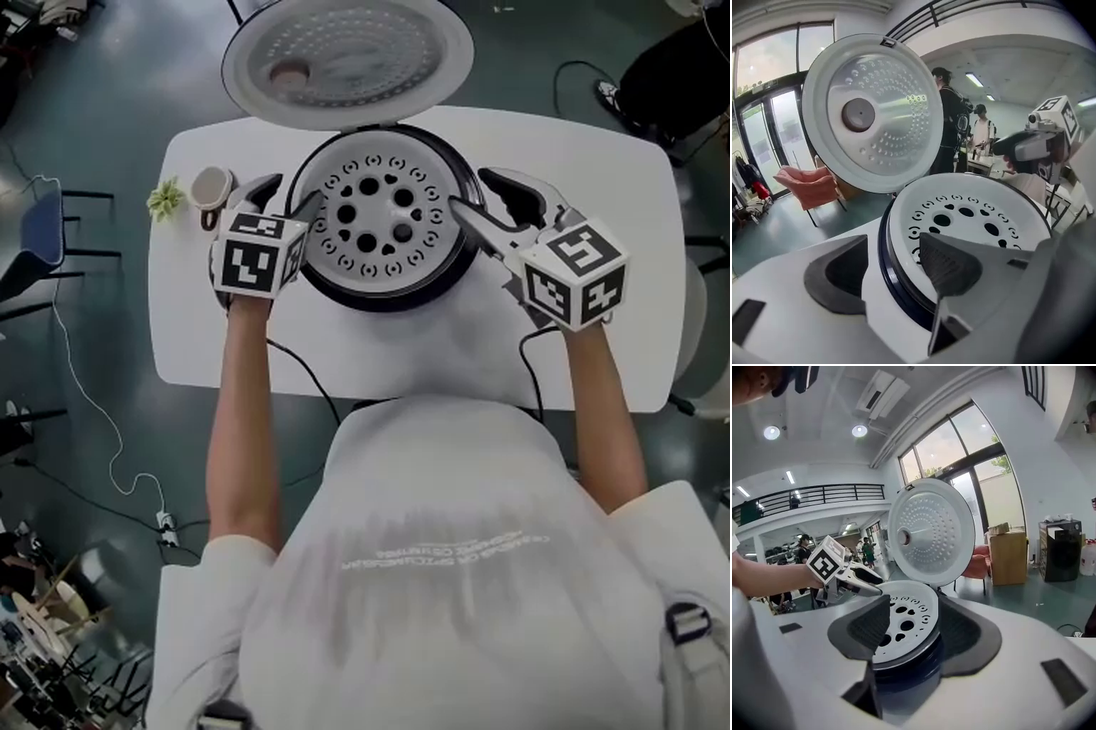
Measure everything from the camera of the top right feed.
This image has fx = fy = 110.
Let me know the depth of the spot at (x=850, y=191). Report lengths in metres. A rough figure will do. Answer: It's roughly 1.61 m from the lens.
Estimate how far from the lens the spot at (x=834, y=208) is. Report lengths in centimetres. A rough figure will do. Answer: It's 138 cm away.
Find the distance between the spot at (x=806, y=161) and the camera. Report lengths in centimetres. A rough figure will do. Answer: It's roughly 174 cm from the lens.
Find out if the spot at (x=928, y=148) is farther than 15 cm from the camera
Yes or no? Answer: yes
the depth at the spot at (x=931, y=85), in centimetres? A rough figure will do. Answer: That's 19 cm.
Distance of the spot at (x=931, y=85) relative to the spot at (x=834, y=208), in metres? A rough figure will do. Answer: Approximately 1.86 m.
